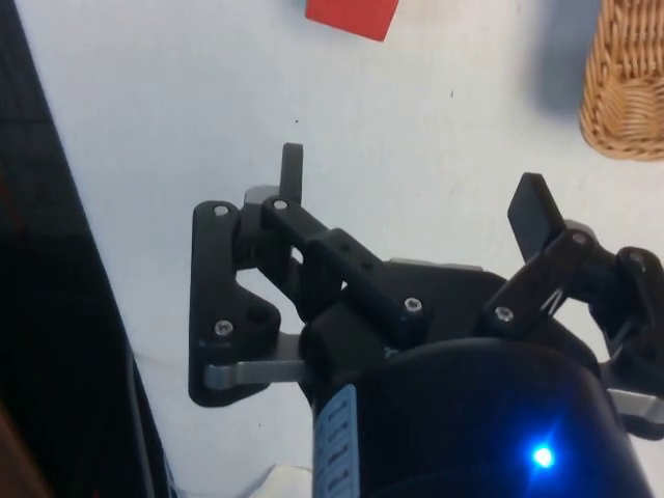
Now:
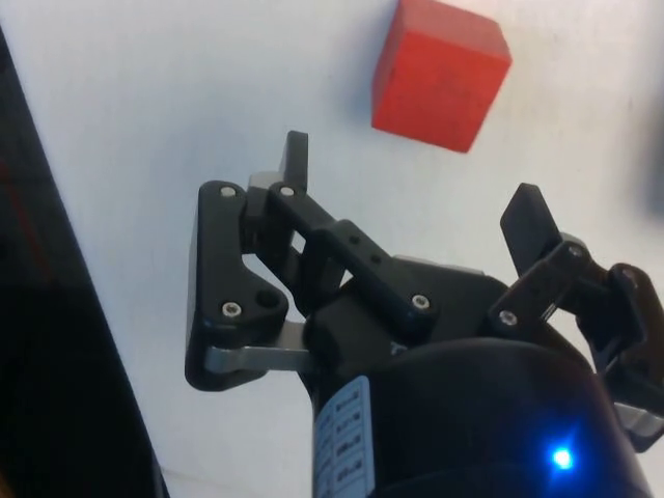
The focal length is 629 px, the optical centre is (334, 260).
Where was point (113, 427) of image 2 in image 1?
[87, 363]
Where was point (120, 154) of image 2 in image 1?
[97, 51]
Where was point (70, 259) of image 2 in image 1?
[41, 206]
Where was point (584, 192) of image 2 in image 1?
[487, 88]
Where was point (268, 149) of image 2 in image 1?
[223, 47]
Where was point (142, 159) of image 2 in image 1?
[116, 56]
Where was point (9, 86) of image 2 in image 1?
out of view
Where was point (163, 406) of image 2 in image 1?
[137, 295]
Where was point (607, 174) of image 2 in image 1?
[504, 72]
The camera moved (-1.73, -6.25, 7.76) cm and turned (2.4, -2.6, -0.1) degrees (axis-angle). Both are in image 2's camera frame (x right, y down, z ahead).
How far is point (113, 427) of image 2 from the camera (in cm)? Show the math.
Same point in image 1: (87, 363)
Lens distortion: small
With the camera's turn undone = (87, 363) rotated by (-2.4, 2.6, 0.1) degrees = (117, 388)
Disparity in y = 388 - 427 = -39 px
Pixels from centre = 388 - 260 = 128 px
Depth = (focal length × move down - pixels from centre × move ahead) / disparity = (629 × (-6.25) - 128 × 7.76) / (-39) = (-3931.25 - 993.28) / (-39) = -4924.53 / (-39) = 126.3 cm
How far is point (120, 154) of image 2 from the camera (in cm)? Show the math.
Same point in image 1: (97, 51)
Lens distortion: small
With the camera's turn undone = (97, 51) rotated by (-2.4, 2.6, 0.1) degrees = (132, 83)
Disparity in y = 83 - 154 = -71 px
Pixels from centre = 83 - 260 = -177 px
Depth = (focal length × move down - pixels from centre × move ahead) / disparity = (629 × (-6.25) - (-177) × 7.76) / (-71) = (-3931.25 - (-1373.52)) / (-71) = -2557.73 / (-71) = 36.0 cm
